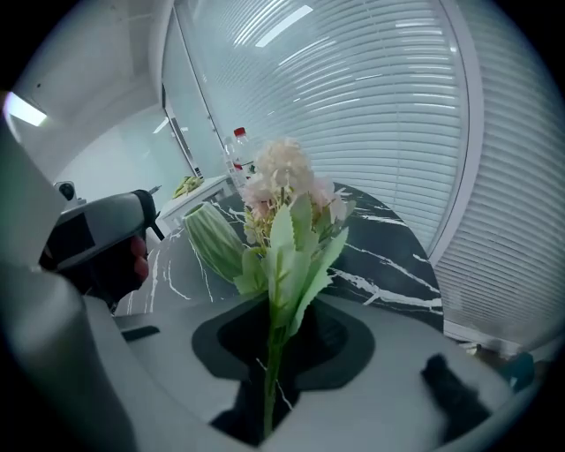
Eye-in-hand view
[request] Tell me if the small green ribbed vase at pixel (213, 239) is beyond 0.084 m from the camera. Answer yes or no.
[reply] yes
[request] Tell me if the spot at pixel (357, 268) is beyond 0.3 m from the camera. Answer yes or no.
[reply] no
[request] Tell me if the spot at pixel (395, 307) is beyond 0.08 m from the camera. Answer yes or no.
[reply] yes
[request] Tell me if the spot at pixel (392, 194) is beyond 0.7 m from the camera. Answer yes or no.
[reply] no
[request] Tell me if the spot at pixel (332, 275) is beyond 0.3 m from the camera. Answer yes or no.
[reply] no
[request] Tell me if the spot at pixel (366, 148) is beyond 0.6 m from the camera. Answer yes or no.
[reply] no
